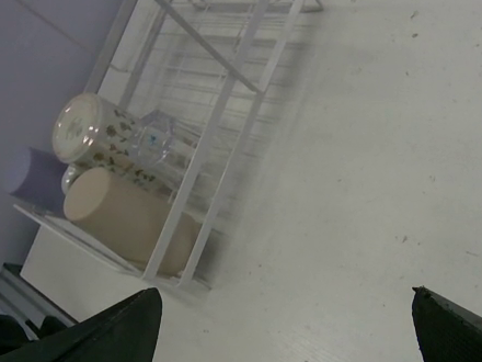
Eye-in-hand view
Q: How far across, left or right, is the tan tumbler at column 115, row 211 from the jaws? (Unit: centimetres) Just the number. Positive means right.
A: -16.4
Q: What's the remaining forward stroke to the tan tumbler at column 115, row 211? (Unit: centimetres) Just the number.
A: 19.4
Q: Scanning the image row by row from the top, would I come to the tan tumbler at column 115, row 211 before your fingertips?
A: yes
